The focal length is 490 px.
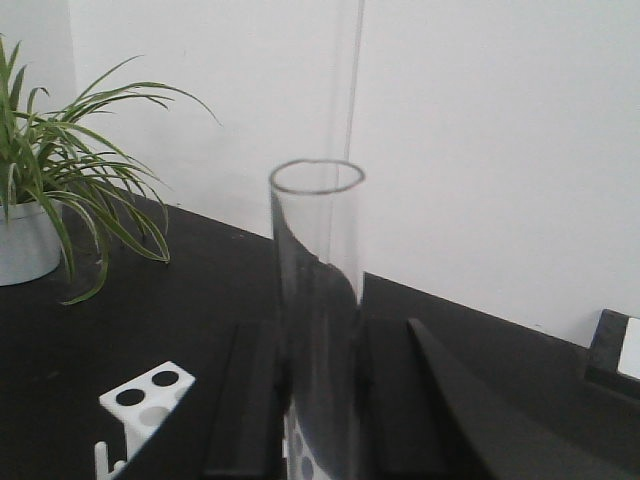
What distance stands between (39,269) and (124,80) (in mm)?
508

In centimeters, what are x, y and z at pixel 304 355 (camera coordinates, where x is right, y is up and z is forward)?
(-0.3, -2.8, 10.3)

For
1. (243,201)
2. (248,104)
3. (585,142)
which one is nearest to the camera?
(585,142)

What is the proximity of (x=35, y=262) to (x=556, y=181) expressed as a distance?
76.2 cm

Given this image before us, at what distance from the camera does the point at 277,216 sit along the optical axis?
0.343ft

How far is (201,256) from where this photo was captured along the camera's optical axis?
88.0cm

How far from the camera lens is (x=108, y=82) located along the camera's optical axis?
1112 millimetres

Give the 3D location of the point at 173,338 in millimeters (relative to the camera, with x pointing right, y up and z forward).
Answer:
(-190, -151, 642)

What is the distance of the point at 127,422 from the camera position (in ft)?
1.248

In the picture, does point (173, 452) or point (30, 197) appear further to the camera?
point (30, 197)

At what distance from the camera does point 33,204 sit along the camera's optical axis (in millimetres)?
695

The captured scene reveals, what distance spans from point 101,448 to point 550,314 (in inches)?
24.44

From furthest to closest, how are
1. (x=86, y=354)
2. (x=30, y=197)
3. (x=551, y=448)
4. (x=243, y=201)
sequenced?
(x=243, y=201), (x=30, y=197), (x=86, y=354), (x=551, y=448)

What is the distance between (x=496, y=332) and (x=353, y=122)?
1.307ft

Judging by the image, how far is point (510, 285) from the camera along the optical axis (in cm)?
75.4

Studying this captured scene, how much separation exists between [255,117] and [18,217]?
423 millimetres

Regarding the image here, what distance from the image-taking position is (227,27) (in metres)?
0.899

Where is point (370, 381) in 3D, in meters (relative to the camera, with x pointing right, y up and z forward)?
(0.009, -0.029, 0.090)

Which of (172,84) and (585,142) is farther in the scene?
(172,84)

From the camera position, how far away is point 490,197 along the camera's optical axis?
733 mm

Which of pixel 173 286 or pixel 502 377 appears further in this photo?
pixel 173 286

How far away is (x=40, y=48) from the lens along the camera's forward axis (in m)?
1.089

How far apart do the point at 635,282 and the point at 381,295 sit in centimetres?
35.4
